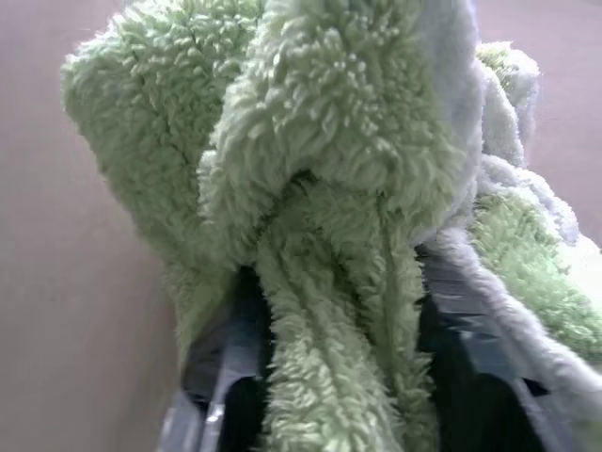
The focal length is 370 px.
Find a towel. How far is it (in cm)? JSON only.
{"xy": [302, 140], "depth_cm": 6.0}
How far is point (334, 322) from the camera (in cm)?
6.2
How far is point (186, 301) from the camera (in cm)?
8.9
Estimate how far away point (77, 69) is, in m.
0.075
